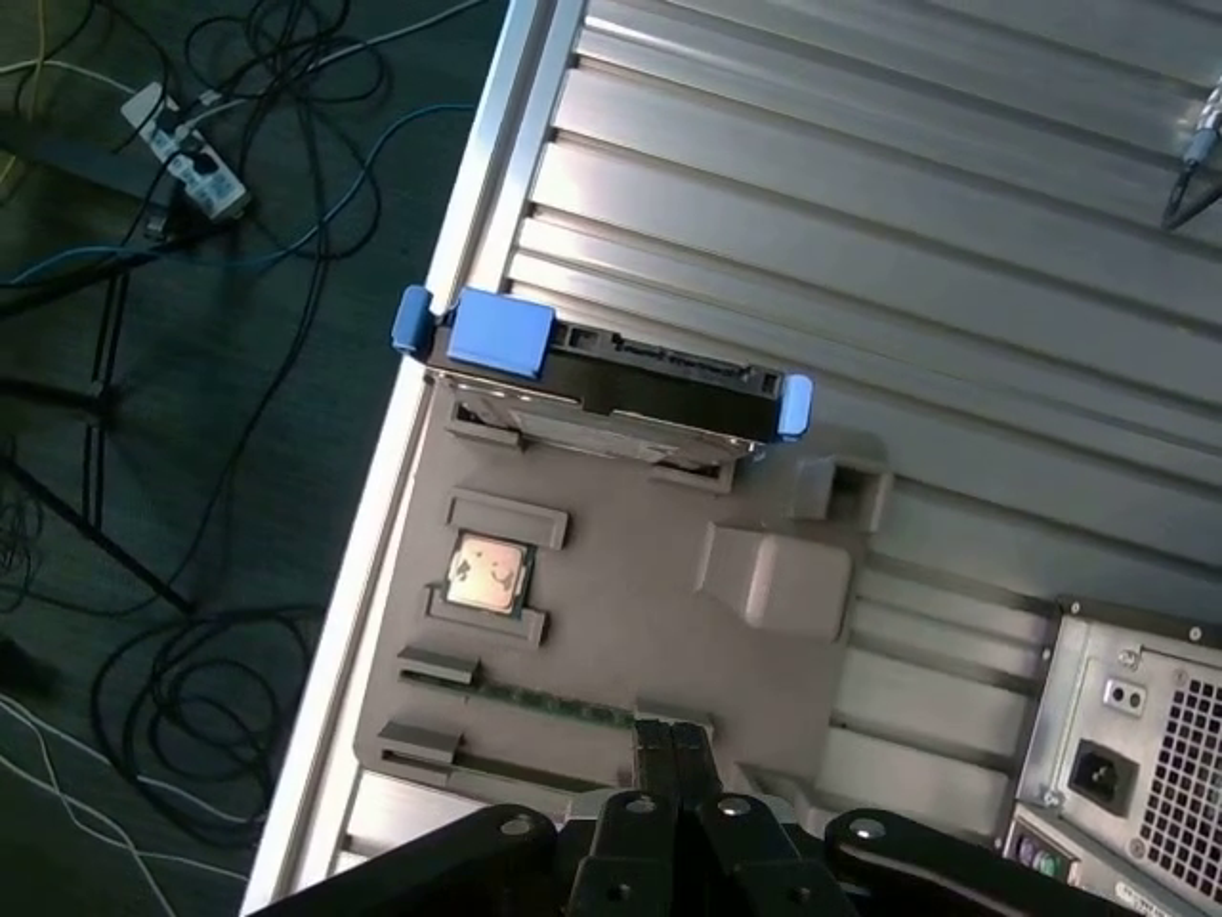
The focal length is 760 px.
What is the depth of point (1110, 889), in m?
0.29
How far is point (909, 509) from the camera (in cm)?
37.3
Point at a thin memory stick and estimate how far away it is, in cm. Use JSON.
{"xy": [556, 702], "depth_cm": 35.1}
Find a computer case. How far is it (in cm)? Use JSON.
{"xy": [1137, 755], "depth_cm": 31.4}
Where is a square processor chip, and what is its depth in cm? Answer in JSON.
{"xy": [487, 570], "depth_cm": 35.1}
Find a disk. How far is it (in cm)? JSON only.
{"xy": [650, 375], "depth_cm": 21.5}
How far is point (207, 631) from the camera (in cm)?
118.6
